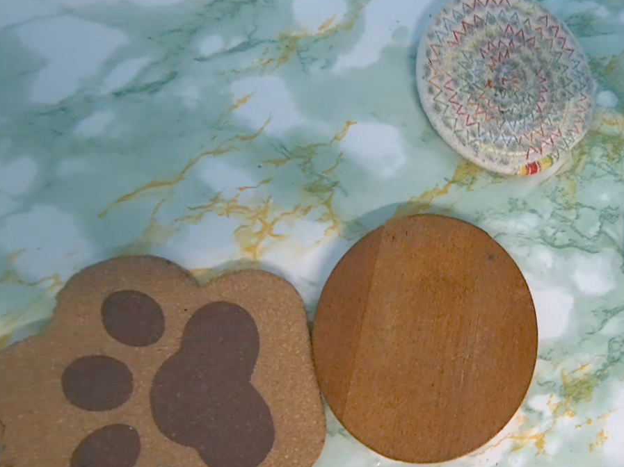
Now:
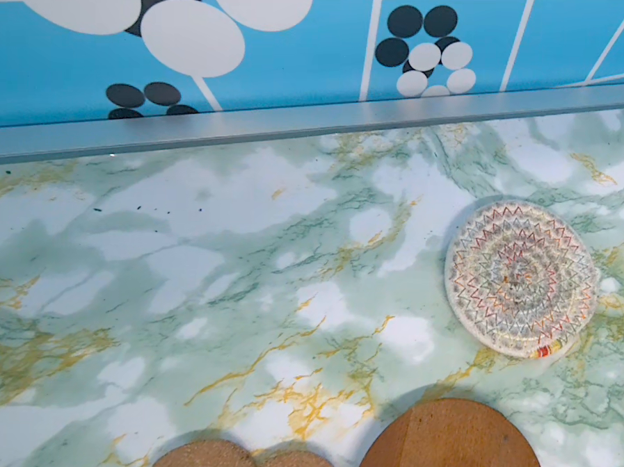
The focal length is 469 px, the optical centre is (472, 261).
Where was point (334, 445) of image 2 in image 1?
[293, 264]
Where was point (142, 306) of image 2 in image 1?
[20, 92]
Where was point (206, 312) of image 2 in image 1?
[112, 105]
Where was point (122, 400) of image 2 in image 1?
[12, 209]
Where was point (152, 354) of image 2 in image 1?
[45, 154]
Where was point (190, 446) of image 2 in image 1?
[112, 262]
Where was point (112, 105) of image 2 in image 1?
out of view
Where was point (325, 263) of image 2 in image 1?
[264, 51]
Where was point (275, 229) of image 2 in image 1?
[195, 4]
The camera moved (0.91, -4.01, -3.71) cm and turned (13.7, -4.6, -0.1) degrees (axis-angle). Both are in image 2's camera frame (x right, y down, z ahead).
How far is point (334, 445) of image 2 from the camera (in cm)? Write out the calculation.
In image 1: (293, 264)
Lens distortion: small, but non-square pixels can throw off triangulation
Estimated depth ~ 25.8 cm
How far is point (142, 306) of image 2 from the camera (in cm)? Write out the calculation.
In image 1: (20, 92)
Lens distortion: small, but non-square pixels can throw off triangulation
Estimated depth ~ 26.3 cm
